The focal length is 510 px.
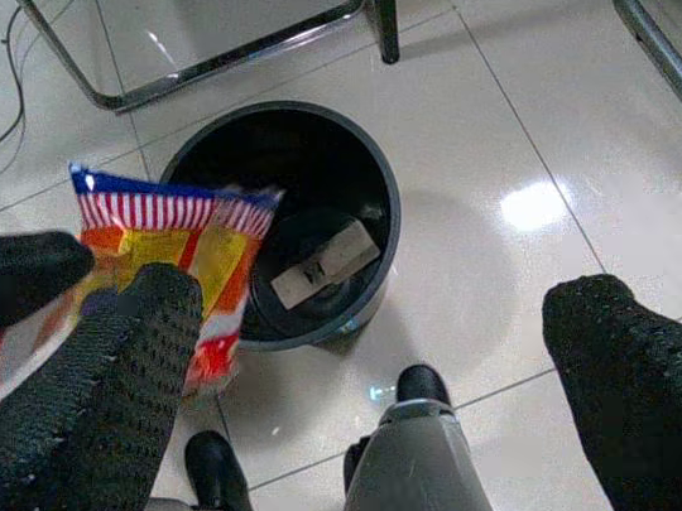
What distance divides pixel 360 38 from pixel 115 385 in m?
0.849

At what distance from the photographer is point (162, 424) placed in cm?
8.3

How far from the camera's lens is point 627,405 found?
3.01 inches

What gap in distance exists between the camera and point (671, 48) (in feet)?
2.372

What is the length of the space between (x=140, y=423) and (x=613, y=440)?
0.073 meters

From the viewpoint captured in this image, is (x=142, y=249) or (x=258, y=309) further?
(x=258, y=309)

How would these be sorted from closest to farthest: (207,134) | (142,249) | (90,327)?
(90,327), (142,249), (207,134)

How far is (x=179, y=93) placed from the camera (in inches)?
33.88

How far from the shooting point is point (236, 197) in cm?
30.8

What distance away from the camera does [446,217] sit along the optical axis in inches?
29.09

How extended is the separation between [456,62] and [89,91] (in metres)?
0.588

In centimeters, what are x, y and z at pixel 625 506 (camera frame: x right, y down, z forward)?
(4.4, 3.9, 7.8)

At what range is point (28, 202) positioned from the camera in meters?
0.861

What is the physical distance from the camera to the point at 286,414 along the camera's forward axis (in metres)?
0.706

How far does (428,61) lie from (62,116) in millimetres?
637

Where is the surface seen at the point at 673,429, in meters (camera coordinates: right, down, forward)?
(0.043, 0.022, 0.065)

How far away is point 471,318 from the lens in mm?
699

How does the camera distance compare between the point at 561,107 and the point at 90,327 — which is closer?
the point at 90,327

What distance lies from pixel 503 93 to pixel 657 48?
223 mm

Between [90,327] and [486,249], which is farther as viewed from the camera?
[486,249]

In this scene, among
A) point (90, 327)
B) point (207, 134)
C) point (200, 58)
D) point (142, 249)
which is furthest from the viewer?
point (200, 58)

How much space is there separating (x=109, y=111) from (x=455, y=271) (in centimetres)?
64.4

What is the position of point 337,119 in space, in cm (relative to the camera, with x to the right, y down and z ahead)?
(-0.3, -13.8, 51.3)
